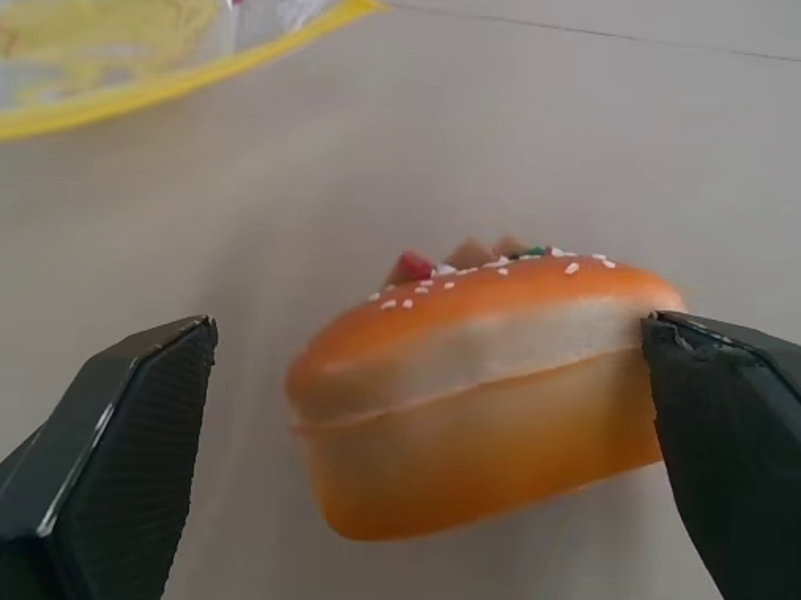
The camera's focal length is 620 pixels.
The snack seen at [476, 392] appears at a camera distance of 3in.
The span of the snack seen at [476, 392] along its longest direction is 2in.
